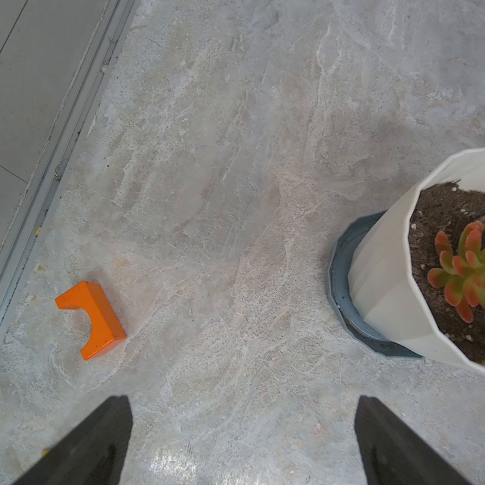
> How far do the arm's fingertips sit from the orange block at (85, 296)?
0.212 m
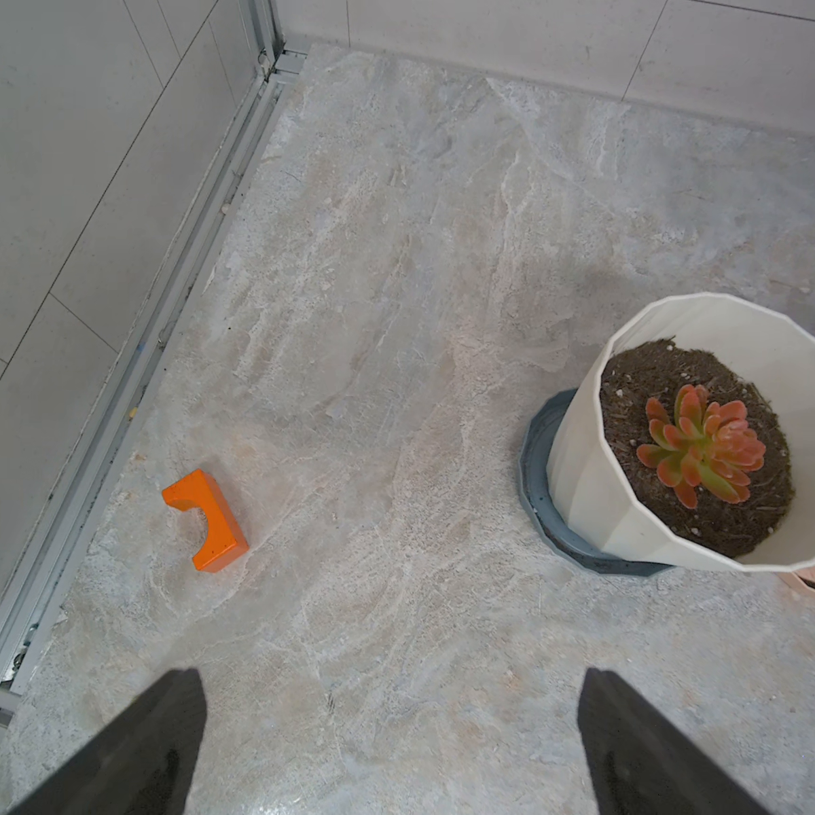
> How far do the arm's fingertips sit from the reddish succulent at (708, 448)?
0.230 m
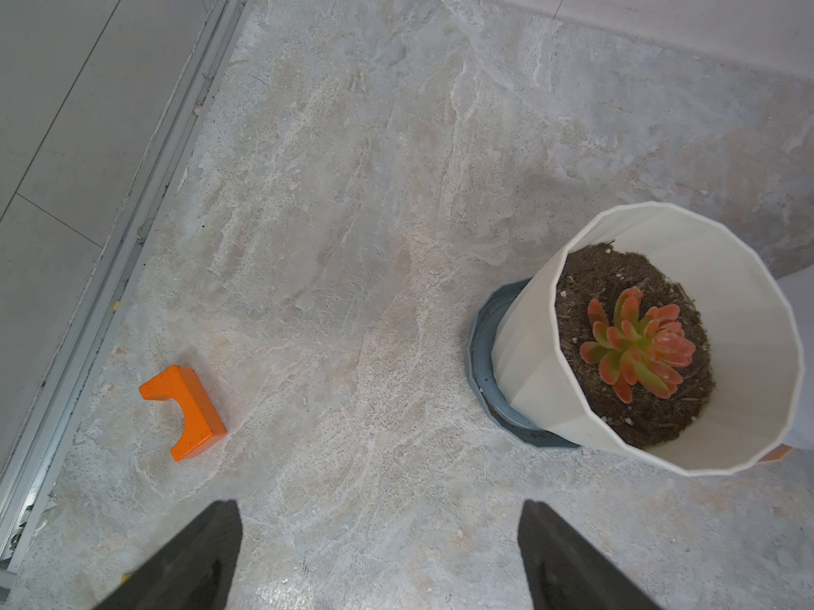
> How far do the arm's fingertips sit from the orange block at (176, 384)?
0.221 m
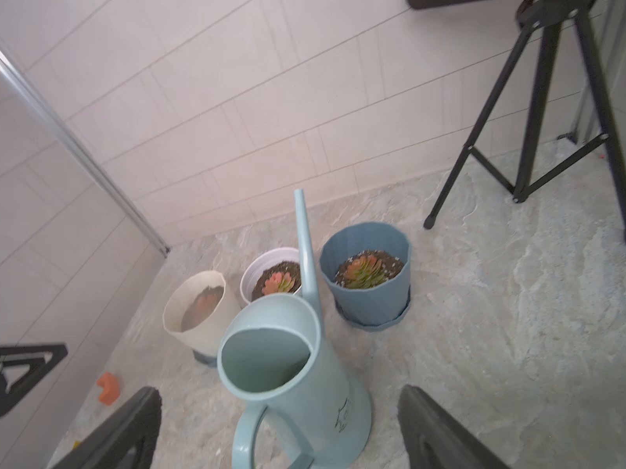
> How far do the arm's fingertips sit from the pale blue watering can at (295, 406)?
0.178 m
